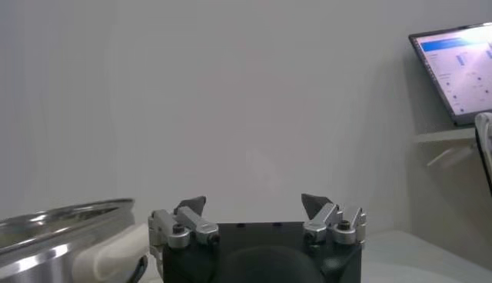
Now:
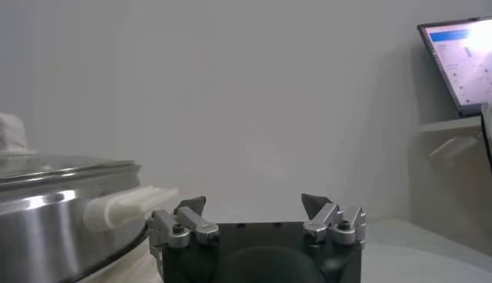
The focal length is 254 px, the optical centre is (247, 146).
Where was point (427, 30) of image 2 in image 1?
[417, 40]
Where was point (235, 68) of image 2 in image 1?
[229, 86]
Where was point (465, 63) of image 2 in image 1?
[458, 72]
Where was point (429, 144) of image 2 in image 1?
[426, 153]
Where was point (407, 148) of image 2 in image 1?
[404, 158]
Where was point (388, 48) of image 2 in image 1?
[381, 59]
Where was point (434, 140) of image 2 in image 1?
[431, 150]
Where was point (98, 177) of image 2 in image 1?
[90, 225]
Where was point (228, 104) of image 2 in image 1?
[224, 123]
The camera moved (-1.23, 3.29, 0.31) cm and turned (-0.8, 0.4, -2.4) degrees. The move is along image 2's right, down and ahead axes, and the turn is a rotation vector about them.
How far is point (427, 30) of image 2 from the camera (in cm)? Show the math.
Match in image 1: (417, 40)
Lens distortion: small
Corrected for the turn = (417, 40) rotated by (0.8, -0.4, 2.4) degrees = (420, 44)
Parallax in y = 44 - 30 = 14 px
Pixels from centre = 44 - 146 = -102 px
Depth = (focal length * move down - pixels from centre * move ahead) / parallax = (254 * 3.29 - (-102) * 0.31) / 14 = (835.66 - (-31.62)) / 14 = 867.28 / 14 = 61.9 cm
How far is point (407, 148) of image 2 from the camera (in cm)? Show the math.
Match in image 1: (404, 158)
Lens distortion: small
Corrected for the turn = (404, 158) rotated by (0.8, -0.4, 2.4) degrees = (401, 161)
Parallax in y = 161 - 148 = 13 px
Pixels from centre = 161 - 146 = 15 px
Depth = (focal length * move down - pixels from centre * move ahead) / parallax = (254 * 3.29 - 15 * 0.31) / 13 = (835.66 - 4.65) / 13 = 831.01 / 13 = 63.9 cm
